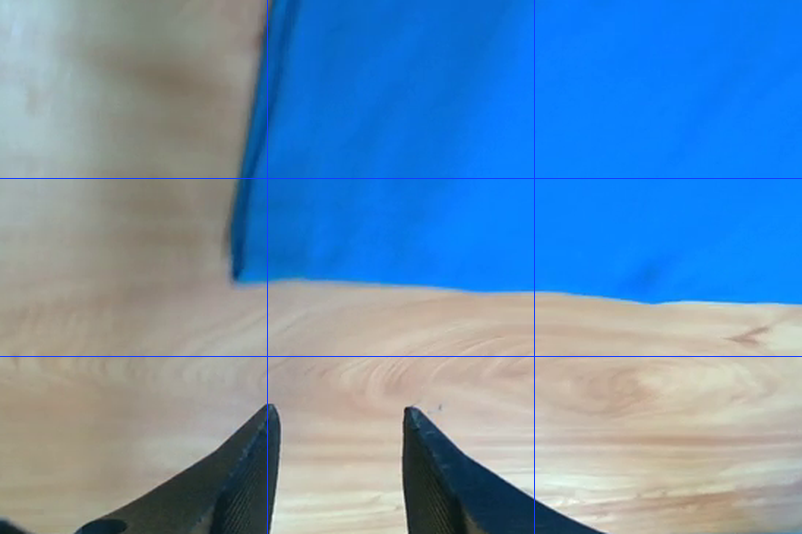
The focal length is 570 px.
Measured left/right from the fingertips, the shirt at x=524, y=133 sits 5.6 centimeters to the right.
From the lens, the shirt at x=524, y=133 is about 17.2 centimeters away.
